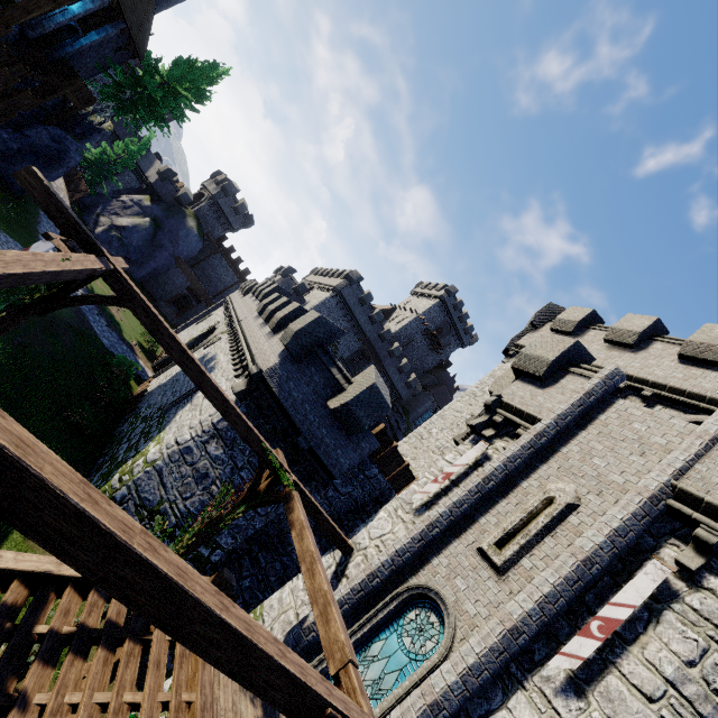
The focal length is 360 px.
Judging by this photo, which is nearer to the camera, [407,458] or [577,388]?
[577,388]

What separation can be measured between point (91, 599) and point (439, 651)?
22.2 feet

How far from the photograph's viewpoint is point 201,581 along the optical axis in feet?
9.56

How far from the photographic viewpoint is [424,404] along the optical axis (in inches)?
2235

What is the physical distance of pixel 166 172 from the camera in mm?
45844

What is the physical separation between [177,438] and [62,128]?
28.8m

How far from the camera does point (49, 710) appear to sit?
4789mm

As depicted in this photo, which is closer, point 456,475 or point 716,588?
point 716,588

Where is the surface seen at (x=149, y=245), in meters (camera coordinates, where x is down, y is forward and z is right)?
(-13.94, 43.94, -25.61)

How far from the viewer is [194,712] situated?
5621 millimetres

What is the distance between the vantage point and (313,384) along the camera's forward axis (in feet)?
43.9

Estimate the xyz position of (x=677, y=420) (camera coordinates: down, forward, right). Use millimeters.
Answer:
(1530, 8984, 7960)

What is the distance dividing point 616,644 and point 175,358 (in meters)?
9.88

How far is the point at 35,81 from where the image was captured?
24781mm

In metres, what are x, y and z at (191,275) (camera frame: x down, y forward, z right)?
(-11.14, 47.84, -22.35)

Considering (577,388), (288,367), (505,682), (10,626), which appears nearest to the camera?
(10,626)

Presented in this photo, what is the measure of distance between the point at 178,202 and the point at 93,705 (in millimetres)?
52571

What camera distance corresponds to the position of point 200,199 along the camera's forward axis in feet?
171

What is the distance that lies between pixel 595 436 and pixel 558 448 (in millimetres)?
967

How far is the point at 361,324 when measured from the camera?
1948 inches

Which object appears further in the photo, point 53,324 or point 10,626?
point 53,324

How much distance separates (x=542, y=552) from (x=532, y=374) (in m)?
5.66

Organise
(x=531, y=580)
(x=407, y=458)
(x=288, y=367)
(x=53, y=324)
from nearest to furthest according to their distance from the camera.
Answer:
(x=531, y=580)
(x=288, y=367)
(x=407, y=458)
(x=53, y=324)
